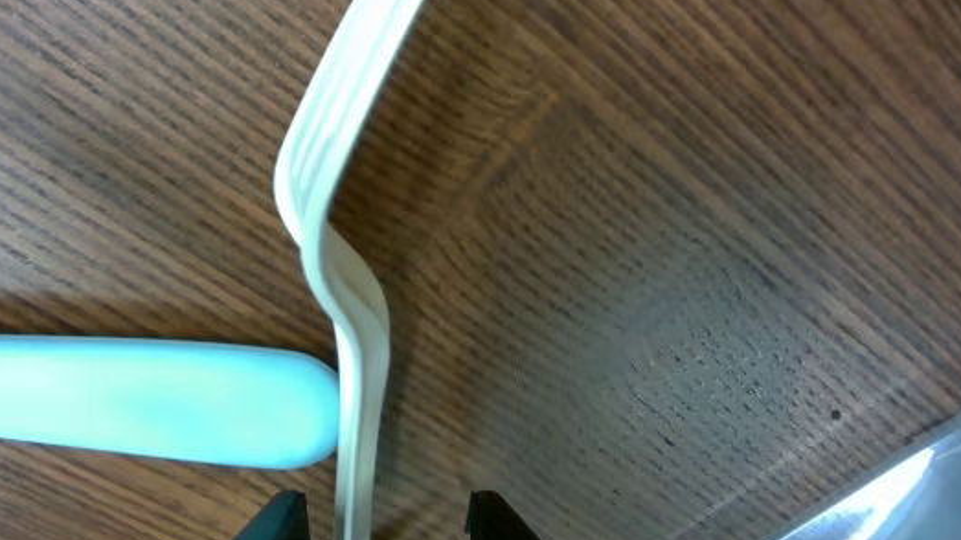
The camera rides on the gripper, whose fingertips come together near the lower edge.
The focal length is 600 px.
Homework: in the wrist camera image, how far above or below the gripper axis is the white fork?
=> Up by 0.062m
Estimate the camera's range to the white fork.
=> 0.079m
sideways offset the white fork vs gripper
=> Left by 0.006m
